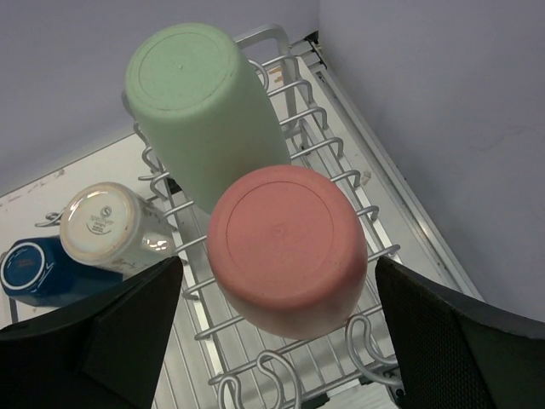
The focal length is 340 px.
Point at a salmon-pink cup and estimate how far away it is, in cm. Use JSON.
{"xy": [284, 247], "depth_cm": 11.4}
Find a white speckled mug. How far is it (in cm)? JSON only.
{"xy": [106, 226], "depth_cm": 32.9}
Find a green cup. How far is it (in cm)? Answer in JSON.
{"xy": [201, 106], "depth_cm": 13.6}
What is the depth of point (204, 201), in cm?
19.8
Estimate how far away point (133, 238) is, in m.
0.325
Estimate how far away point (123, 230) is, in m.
0.325
